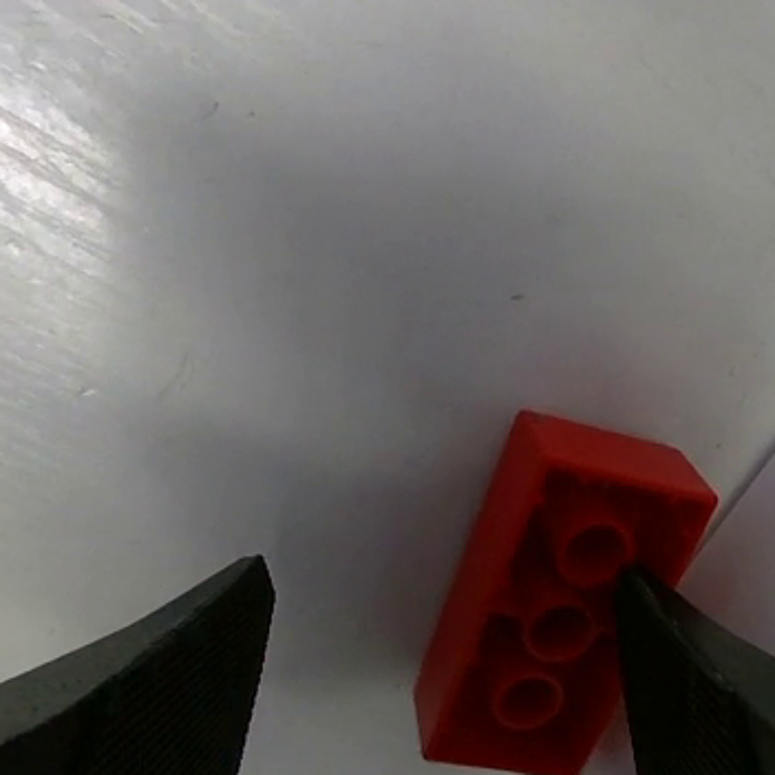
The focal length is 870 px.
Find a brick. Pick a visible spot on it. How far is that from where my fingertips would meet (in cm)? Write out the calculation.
Where the fingertips would meet: at (436, 576), depth ≈ 14.9 cm
Brick: at (568, 597), depth ≈ 14.3 cm
Ahead = object depth - fingertip depth = 14.3 - 14.9 = -0.6 cm
Right of the fingertips ≈ 2.2 cm
Down from the fingertips ≈ 0.3 cm
Straight-line distance = √(ahead² + right² + down²) = √((-0.6)² + 2.2² + 0.3²) = 2.3 cm
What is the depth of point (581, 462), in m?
0.133
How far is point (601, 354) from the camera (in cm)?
14.7
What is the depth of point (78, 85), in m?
0.118
